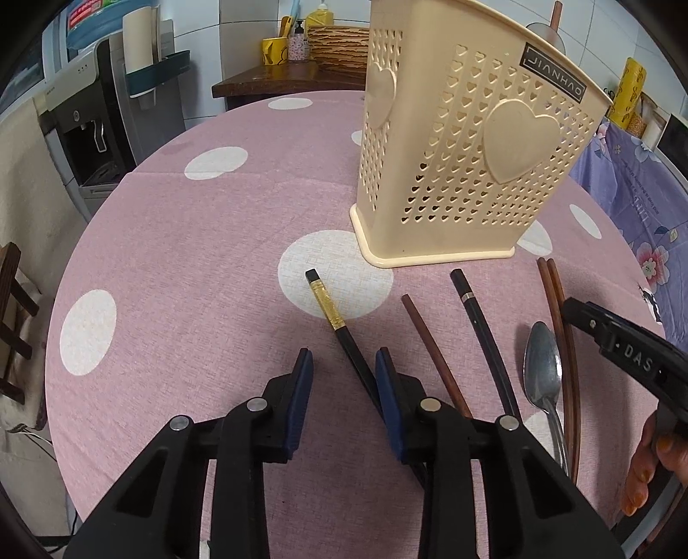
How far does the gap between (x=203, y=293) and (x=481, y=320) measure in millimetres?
170

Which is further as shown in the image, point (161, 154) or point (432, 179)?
point (161, 154)

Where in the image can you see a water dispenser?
(86,129)

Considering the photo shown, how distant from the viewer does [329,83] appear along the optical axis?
0.455 meters

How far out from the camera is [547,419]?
11.4cm

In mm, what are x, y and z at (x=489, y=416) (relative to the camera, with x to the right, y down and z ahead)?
(80, 71, 117)

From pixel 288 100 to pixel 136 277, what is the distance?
14.62 inches

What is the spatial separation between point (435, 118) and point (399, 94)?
17 mm

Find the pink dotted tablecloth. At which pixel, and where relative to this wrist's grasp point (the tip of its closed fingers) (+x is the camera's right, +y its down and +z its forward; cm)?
(194,258), offset (-10.3, -5.5, 2.9)

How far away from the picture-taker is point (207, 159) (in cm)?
23.3

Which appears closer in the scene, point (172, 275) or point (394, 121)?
point (394, 121)

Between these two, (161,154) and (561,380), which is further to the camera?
(161,154)

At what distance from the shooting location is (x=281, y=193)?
0.662ft

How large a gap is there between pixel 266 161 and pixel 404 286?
18.3 centimetres

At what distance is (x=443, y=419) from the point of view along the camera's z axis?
70mm

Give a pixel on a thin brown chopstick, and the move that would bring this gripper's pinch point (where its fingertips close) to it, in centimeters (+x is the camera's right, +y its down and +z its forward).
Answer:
[430, 344], offset (4.7, -0.4, 0.6)

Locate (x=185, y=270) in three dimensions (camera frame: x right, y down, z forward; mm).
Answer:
(-106, -12, 153)

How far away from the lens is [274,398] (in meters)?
0.084

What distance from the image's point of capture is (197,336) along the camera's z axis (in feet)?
0.425

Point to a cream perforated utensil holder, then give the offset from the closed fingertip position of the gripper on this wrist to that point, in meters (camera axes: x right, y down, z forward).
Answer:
(452,172), offset (0.052, -0.091, -0.019)

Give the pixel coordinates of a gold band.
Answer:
(329, 305)

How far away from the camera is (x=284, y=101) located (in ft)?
1.141

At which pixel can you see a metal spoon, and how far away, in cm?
[543,366], 12.0 cm
